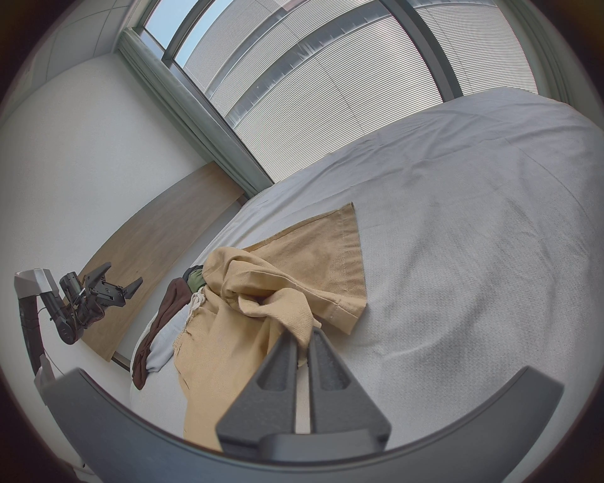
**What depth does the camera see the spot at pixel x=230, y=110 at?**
Its depth is about 96.4 centimetres.

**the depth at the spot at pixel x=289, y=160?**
It's roughly 112.6 centimetres from the lens.

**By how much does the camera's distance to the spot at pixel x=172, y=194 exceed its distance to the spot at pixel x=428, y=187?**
It's 70.9 centimetres deeper.

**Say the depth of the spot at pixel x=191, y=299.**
Roughly 35.7 centimetres from the viewpoint.

